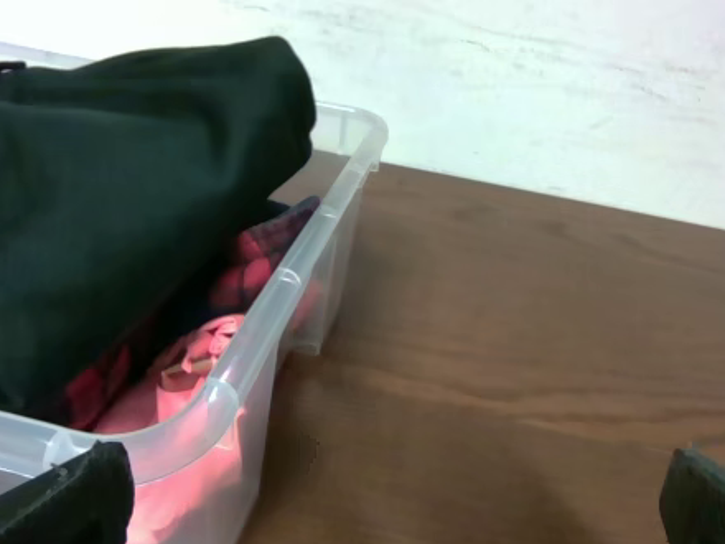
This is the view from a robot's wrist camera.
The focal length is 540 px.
Only counting the approach direction, the black garment near 56,215 is forward of the fingertip plane by 10.4 centimeters.
The TCP must translate sideways to align with the black garment near 56,215, by 11.7 centimeters left.
Aiming the end effector at the black garment near 56,215 requires, in the camera image, a move up.
